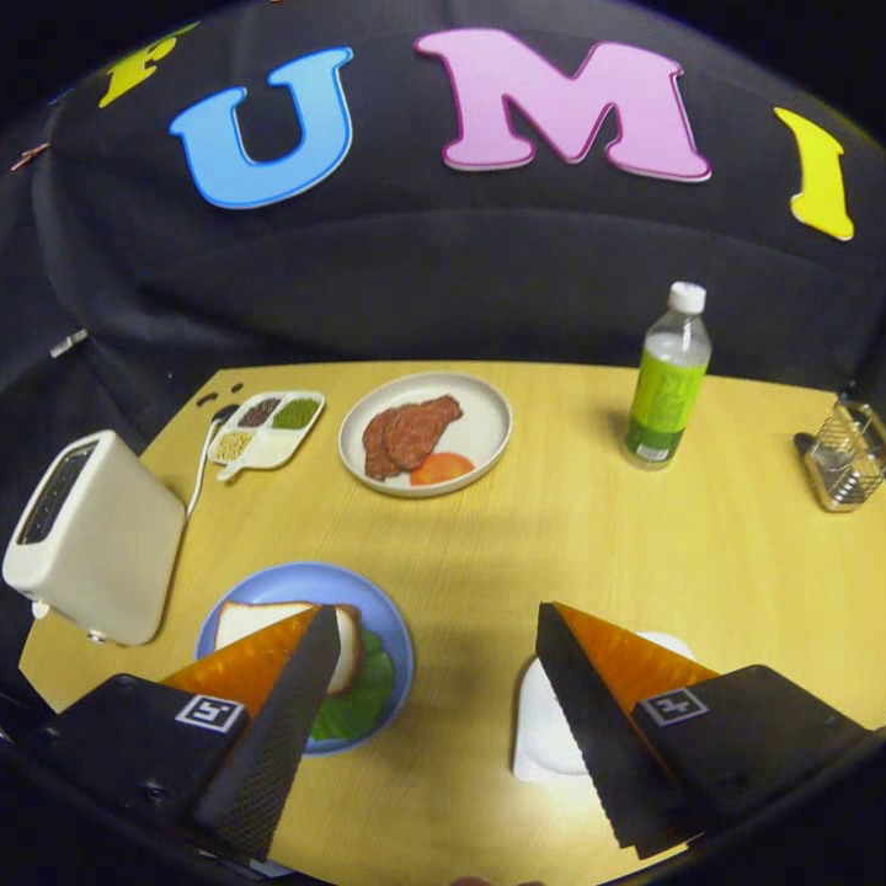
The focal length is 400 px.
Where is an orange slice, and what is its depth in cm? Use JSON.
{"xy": [441, 468], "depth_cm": 42.5}
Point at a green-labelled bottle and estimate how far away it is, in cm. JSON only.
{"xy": [668, 377], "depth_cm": 30.8}
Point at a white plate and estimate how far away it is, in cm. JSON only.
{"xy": [479, 431], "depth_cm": 46.7}
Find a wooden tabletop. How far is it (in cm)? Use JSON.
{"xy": [578, 542], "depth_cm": 34.5}
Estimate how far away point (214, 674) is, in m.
0.085
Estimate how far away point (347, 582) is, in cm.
32.1
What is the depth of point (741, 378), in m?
0.558
